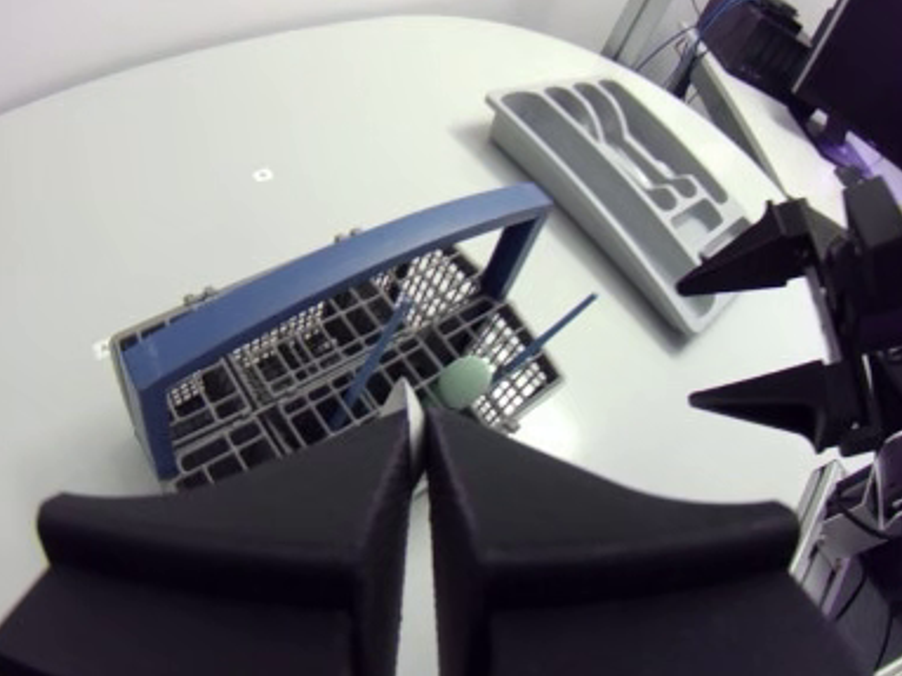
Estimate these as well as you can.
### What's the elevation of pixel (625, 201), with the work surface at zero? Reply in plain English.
It's 1.1 inches up.

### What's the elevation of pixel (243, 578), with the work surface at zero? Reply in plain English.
It's 12.6 inches up.

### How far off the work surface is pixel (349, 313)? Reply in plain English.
It's 4.7 inches up.

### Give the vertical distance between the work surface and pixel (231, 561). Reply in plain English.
It's 12.6 inches up.

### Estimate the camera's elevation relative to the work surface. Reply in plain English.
The camera is at 14.4 inches.

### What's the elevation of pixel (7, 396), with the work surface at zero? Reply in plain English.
It's 0.0 inches up.

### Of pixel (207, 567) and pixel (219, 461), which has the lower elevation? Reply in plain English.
Pixel (219, 461) is lower.

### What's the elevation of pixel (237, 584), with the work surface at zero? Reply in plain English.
It's 12.5 inches up.

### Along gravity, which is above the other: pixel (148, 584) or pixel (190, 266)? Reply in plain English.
Pixel (148, 584) is higher.

